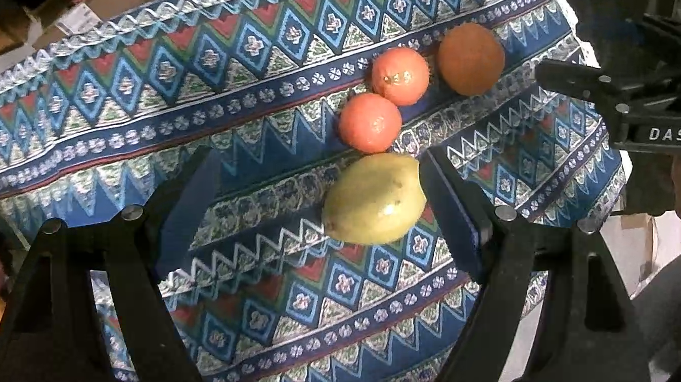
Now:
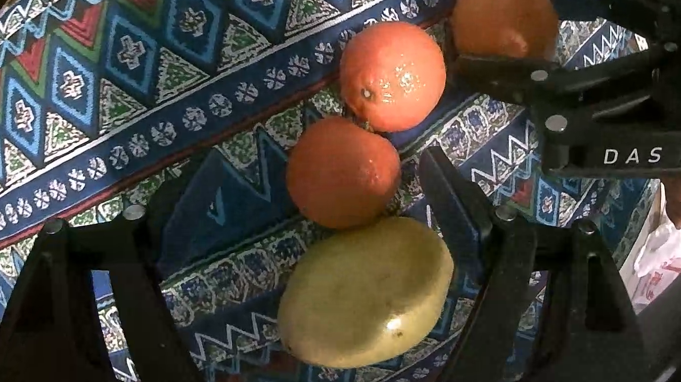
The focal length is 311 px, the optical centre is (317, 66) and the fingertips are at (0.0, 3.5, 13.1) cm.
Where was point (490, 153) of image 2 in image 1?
[460, 139]
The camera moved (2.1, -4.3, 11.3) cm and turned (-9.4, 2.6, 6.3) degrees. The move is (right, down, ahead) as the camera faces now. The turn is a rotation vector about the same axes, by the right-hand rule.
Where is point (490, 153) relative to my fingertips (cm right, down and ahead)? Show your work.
Match in image 1: (460, 139)
Lens distortion: significant, but it mostly cancels in the depth
Corrected for the turn = (460, 139) rotated by (9.4, -2.6, -6.3) degrees = (445, 71)
Shift in y = 71 - 153 = -82 px
Pixels from centre = 71 - 66 = 5 px
Depth = (focal length · move down - pixels from centre · move ahead) / shift = (311 · (-4.3) - 5 · 11.3) / (-82) = (-1337.3 - 56.5) / (-82) = -1393.8 / (-82) = 17.0 cm
Right of the camera ≈ 10.9 cm
Down from the camera ≈ 5.6 cm
From the fingertips = (right, down, depth) - fingertips = (10.9, 5.6, 17.0) - (0.0, 3.5, 13.1) = (10.9, 2.1, 3.9) cm
Between the fingers? no
